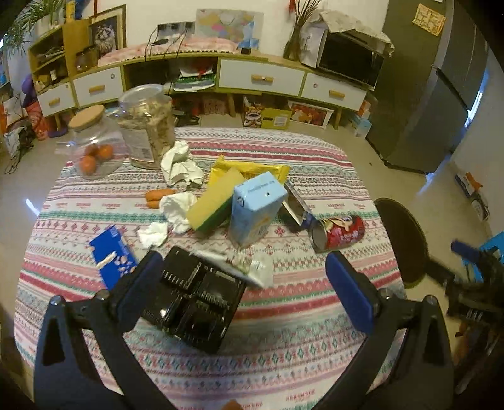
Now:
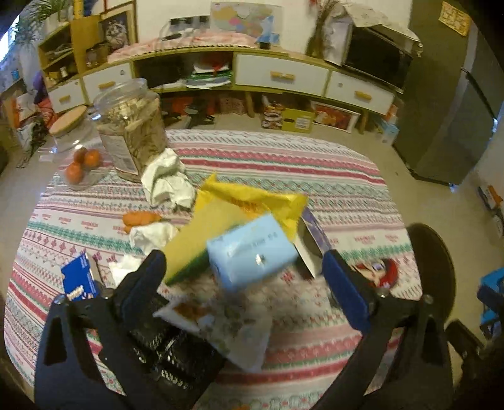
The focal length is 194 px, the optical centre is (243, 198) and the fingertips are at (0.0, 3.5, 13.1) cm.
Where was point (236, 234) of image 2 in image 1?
[251, 181]
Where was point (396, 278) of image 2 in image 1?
[365, 232]
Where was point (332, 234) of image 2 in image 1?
[309, 201]
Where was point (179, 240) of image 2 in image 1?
[202, 200]
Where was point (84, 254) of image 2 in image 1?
[114, 226]
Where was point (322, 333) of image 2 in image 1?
[311, 272]
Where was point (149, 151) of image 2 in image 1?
[162, 143]
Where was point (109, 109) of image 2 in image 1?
[130, 108]
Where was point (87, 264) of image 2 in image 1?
[117, 233]
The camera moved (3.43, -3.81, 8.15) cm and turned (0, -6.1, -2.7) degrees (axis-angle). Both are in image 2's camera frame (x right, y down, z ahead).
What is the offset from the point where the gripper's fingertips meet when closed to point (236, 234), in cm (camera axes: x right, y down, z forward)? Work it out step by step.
In image 1: (251, 181)
Lens distortion: small
Without the rotation = (251, 181) rotated by (0, 6.1, 2.7) degrees = (273, 182)
Shift in y = 182 - 234 = -52 px
Pixels from centre = 182 - 198 = -16 px
Depth = (focal length × move down - pixels from centre × move ahead) / shift = (194 × (-3.81) - (-16) × 8.15) / (-52) = (-739.14 - (-130.4)) / (-52) = -608.74 / (-52) = 11.7 cm
Right of the camera = (x - centre x) × depth / focal length = (236 - 243) × 11.7 / 194 = -0.4 cm
Down from the camera = (y - centre y) × depth / focal length = (234 - 198) × 11.7 / 194 = 2.2 cm
From the fingertips = (right, down, depth) - fingertips = (-0.4, 2.2, 11.7) - (0.0, 3.5, 13.1) = (-0.4, -1.3, -1.4) cm
If I closed now, would that point be between the fingertips? maybe
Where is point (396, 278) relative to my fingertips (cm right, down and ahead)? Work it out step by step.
In image 1: (365, 232)
Lens distortion: too large to triangulate
Depth ≈ 16.3 cm
Right of the camera ≈ 18.5 cm
Down from the camera ≈ 9.7 cm
From the fingertips = (right, down, depth) - fingertips = (18.5, 9.7, 16.3) - (0.0, 3.5, 13.1) = (18.5, 6.2, 3.2) cm
If I closed now, would that point be between the fingertips? no
